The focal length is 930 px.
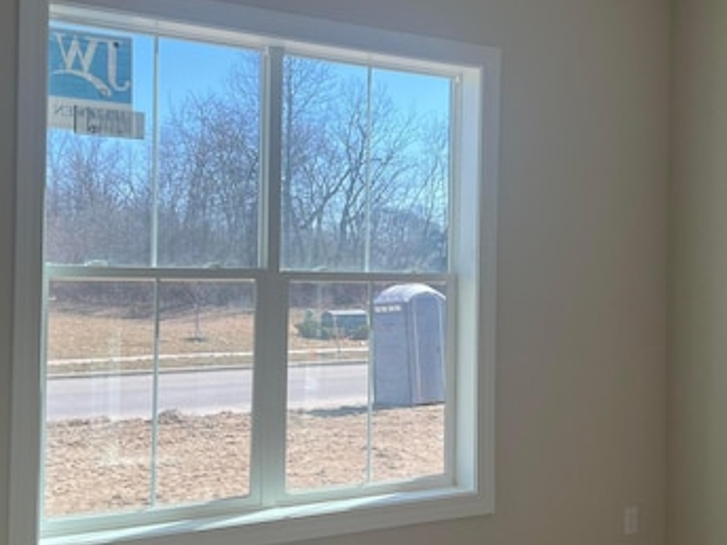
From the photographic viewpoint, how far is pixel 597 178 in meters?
3.92

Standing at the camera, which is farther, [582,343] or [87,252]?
[582,343]

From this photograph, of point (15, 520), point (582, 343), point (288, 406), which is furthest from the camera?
point (582, 343)

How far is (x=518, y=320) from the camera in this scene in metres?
3.71

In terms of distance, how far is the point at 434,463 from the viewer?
11.9 feet

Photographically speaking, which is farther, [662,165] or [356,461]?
[662,165]

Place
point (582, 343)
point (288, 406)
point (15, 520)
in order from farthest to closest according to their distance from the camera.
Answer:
1. point (582, 343)
2. point (288, 406)
3. point (15, 520)

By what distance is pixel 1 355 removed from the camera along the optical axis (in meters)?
2.71

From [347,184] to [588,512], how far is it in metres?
1.74

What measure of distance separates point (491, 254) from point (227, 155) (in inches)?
44.1

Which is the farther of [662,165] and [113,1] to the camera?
[662,165]

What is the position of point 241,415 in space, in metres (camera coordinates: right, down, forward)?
(-0.42, 0.49, 3.18)

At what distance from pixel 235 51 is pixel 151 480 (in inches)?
57.9

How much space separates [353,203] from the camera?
3.42 m

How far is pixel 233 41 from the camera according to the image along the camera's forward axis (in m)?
3.16

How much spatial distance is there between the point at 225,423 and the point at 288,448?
0.26 meters

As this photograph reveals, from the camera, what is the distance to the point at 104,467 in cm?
296

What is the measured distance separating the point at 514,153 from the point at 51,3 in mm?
1824

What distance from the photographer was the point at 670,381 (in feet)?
13.5

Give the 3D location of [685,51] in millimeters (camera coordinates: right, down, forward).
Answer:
(1421, -975, 4075)

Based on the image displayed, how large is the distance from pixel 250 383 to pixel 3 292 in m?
0.88

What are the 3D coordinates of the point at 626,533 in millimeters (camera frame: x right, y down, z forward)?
(1134, 1125, 4006)

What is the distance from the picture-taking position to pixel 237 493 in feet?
10.4
